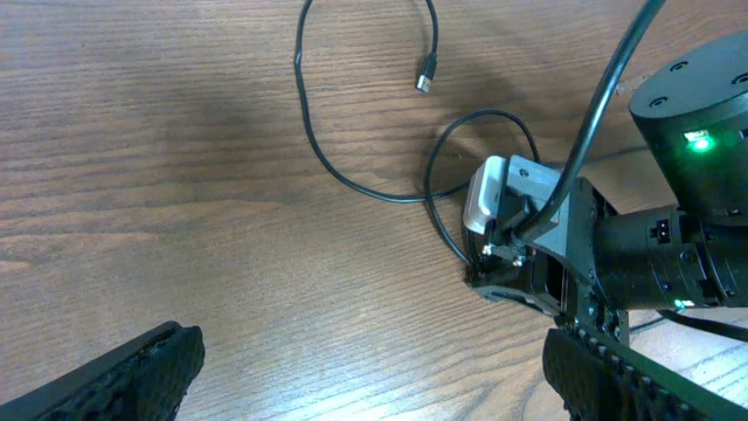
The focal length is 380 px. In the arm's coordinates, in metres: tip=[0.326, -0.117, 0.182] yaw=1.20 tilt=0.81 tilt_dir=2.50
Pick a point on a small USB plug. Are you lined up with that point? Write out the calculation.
Small USB plug: at (429, 64)
Where the gripper would land if it went straight down: (299, 337)
Gap right in the picture ≈ 0.099 m
Gap up in the picture ≈ 0.241 m
Picture right, in the arm's axes = (cos(yaw), sin(yaw)) = (cos(1.20), sin(1.20)) = (0.362, 0.932)
Picture up, in the arm's axes = (-sin(yaw), cos(yaw)) = (-0.932, 0.362)
Move = gap right × picture right + gap up × picture up = 0.099 × (0.362, 0.932) + 0.241 × (-0.932, 0.362) = (-0.189, 0.180) m
New position = tip + move = (0.326, -0.117) + (-0.189, 0.180) = (0.137, 0.063) m
Length of the move = √((-0.189)² + 0.180²) = 0.261 m
Lined up (within 0.02 m)? 0.261 ≥ 0.02, so no
